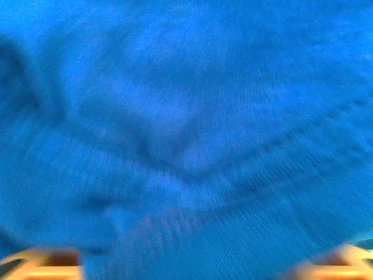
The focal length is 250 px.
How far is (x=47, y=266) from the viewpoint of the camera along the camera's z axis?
66 mm

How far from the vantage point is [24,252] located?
0.226ft

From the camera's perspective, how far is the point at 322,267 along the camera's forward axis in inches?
2.34

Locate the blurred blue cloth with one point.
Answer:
(191, 118)

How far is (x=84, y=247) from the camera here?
70 millimetres

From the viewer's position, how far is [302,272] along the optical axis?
59 mm

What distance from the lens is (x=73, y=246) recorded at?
71 millimetres

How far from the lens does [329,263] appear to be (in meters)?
0.061
